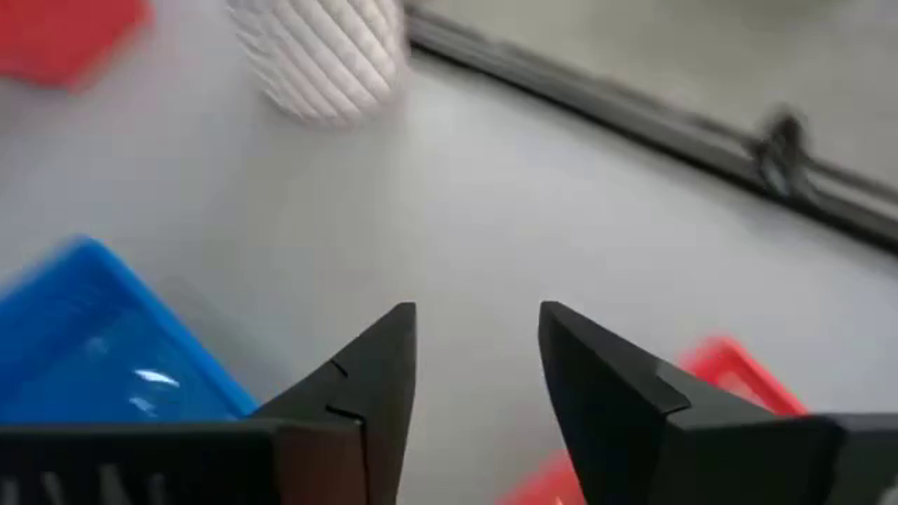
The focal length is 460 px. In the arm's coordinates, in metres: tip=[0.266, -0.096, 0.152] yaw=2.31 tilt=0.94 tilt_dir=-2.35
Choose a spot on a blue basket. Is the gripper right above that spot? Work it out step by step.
Blue basket: at (97, 349)
Where the gripper would land: (487, 447)
Offset right in the picture ≈ -0.225 m
Offset up in the picture ≈ 0.050 m
Picture right, in the arm's axes = (cos(yaw), sin(yaw)) = (cos(2.31), sin(2.31)) = (-0.674, 0.739)
Picture up, in the arm's axes = (-sin(yaw), cos(yaw)) = (-0.739, -0.674)
Move = offset right × picture right + offset up × picture up = -0.225 × (-0.674, 0.739) + 0.050 × (-0.739, -0.674) = (0.115, -0.200) m
New position = tip + move = (0.266, -0.096) + (0.115, -0.200) = (0.381, -0.296) m
Distance to move = √(0.115² + (-0.200)²) = 0.231 m
Lined up (within 0.02 m)? 0.231 ≥ 0.02, so no
